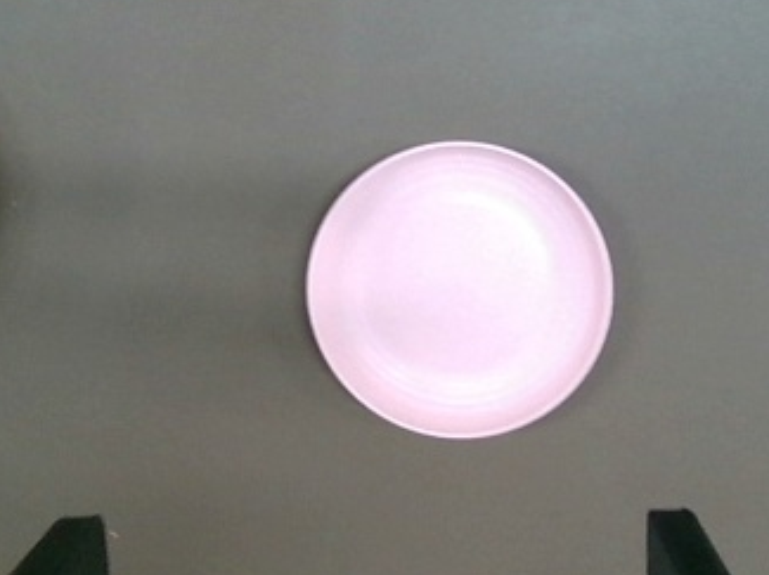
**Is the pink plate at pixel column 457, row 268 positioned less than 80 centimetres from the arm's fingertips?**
yes

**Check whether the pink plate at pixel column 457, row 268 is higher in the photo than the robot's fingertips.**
yes

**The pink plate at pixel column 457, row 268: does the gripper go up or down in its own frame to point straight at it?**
down

